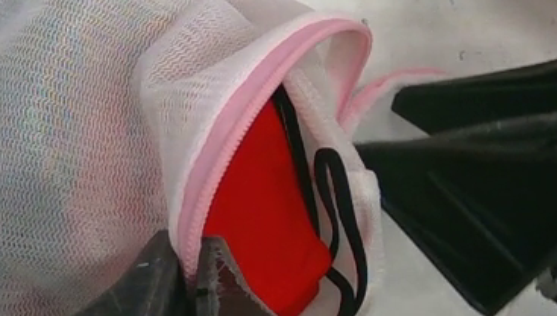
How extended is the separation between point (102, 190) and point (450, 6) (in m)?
0.282

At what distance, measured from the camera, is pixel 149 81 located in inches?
6.10

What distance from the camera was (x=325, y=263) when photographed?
0.729ft

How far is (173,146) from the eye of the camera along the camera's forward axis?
0.136 m

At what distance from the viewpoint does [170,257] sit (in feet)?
0.401

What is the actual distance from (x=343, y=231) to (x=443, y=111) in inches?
4.24

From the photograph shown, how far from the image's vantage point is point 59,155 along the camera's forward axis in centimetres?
15.5

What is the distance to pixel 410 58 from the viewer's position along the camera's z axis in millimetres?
363

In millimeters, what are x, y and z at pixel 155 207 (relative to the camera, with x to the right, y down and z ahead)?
(-29, 12, 154)

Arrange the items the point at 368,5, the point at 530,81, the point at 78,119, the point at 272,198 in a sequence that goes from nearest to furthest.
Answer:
the point at 78,119, the point at 272,198, the point at 530,81, the point at 368,5

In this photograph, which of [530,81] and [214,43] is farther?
[530,81]

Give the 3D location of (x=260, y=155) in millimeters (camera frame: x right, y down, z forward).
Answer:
(-7, -1, 217)

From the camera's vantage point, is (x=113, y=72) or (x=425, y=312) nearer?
(x=113, y=72)

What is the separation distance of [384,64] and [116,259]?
22.8cm

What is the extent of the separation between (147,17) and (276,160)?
0.073 metres

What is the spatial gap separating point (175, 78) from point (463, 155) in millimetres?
117

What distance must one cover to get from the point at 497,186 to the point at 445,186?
18mm

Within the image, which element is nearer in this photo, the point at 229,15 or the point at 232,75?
the point at 232,75

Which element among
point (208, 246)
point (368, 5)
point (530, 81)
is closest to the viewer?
point (208, 246)

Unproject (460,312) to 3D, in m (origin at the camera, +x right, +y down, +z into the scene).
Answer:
(0.104, 0.089, 0.386)

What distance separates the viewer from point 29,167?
156 millimetres

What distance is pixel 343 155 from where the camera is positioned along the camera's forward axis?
22.3 centimetres

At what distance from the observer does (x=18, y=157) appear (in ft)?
0.514
